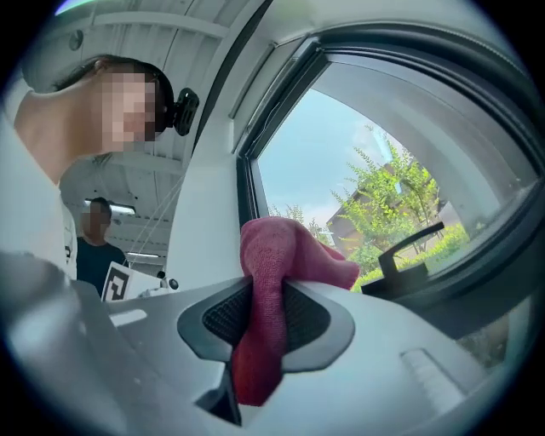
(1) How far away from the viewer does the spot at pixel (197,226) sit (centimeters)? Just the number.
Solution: 39.5
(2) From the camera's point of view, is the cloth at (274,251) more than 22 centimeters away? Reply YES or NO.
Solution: NO
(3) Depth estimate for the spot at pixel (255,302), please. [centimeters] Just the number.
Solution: 9.1
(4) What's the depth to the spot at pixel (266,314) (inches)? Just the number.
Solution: 3.3
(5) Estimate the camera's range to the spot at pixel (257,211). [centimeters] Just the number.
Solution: 53.1
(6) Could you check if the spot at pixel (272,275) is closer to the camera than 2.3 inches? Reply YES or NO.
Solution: NO
